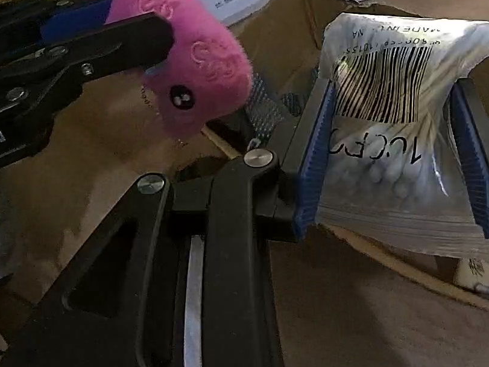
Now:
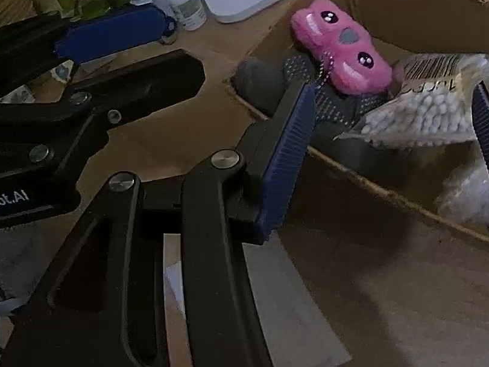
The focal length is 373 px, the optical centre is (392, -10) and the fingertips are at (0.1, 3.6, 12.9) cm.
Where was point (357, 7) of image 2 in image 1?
[315, 26]
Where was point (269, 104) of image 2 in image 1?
[233, 122]
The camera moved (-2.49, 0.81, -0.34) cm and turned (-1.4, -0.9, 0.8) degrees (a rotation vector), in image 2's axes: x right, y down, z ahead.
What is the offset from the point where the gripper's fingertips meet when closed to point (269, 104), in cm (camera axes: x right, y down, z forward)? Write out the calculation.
In image 1: (233, 122)
Lens distortion: too large to triangulate
Depth by eye ~ 21.1 cm
Right of the camera ~ -7.5 cm
Down from the camera ~ 6.9 cm
From the fingertips = (right, down, depth) - fingertips = (-7.5, 6.9, 21.1) - (0.1, 3.6, 12.9) = (-7.6, 3.3, 8.2) cm
Would the fingertips close on that exact spot? no
